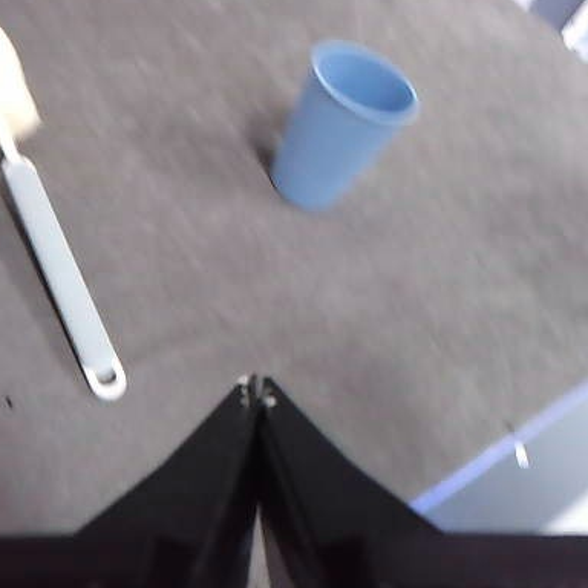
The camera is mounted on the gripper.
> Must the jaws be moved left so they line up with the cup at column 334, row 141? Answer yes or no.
No
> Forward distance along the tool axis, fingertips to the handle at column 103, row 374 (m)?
Roughly 0.217 meters ahead of the tips.
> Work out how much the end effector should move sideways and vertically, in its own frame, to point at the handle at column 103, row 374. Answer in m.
Move 0.083 meters to the left and 0.118 meters down.
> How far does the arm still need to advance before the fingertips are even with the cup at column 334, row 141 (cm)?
About 35.7 centimeters along the axis.
